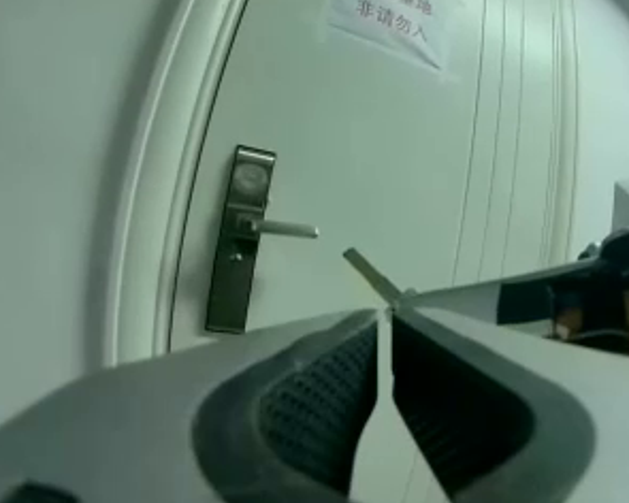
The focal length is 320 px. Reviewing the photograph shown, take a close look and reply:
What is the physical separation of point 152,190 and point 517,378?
54.9 cm

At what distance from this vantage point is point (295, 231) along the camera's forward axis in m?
0.53

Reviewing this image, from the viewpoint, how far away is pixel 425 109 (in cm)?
60.5

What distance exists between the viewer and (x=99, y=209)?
0.50 meters

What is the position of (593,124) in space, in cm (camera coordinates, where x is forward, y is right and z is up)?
(77.8, 94.8, 38.2)

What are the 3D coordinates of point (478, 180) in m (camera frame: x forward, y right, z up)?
(0.670, 0.379, 0.153)

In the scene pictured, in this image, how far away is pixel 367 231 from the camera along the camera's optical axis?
624 mm

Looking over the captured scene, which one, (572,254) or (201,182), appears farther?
(572,254)

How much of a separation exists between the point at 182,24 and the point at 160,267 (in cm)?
40.7

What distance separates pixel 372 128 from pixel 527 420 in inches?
23.57

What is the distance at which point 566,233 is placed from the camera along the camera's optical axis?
2.457 feet

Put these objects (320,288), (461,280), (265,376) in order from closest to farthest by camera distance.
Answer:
(265,376), (320,288), (461,280)

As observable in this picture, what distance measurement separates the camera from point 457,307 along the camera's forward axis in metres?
0.14

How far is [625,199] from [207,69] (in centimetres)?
58.8

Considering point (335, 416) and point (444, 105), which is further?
point (444, 105)

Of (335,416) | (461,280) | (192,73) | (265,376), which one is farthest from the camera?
(461,280)

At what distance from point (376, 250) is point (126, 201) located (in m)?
0.45

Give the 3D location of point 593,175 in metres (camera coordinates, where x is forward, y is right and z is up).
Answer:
(0.808, 0.926, 0.200)

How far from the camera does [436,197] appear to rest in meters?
0.65

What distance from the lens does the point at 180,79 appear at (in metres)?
0.48

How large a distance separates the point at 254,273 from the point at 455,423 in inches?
20.57

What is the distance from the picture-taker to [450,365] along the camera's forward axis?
8.3cm

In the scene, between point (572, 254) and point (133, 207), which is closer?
point (133, 207)
